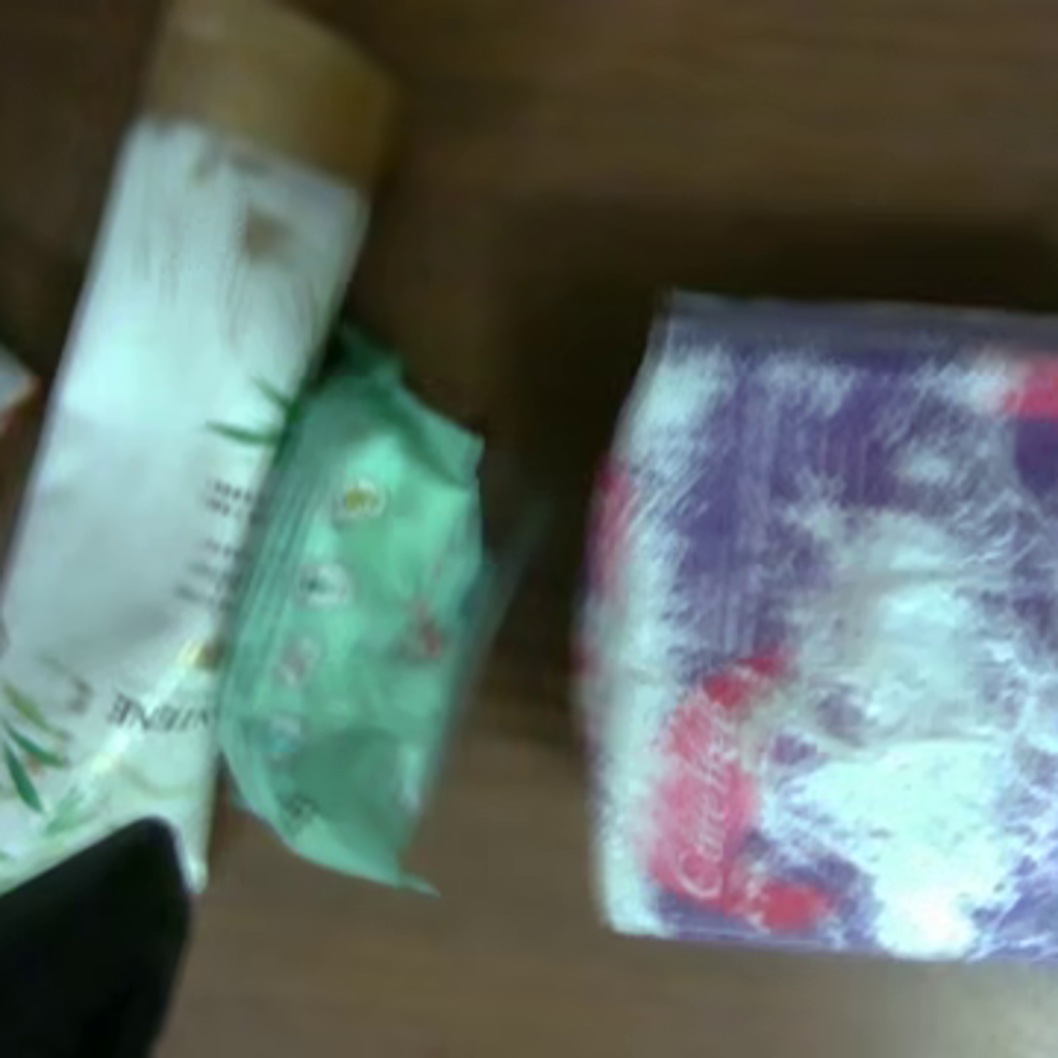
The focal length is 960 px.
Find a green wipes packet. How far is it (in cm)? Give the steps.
Position in the image: (371, 601)
Edges: (300, 854), (425, 406)
Apparent span = sqrt((425 - 300)**2 + (854 - 406)**2) = 465 px
Physical span ~ 9.9 cm
Depth = focal length * physical span / apparent span = 960 * 9.9 / 465 = 20.4 cm
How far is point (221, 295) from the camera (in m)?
0.19
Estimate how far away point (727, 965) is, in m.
0.25
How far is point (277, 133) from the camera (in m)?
0.19
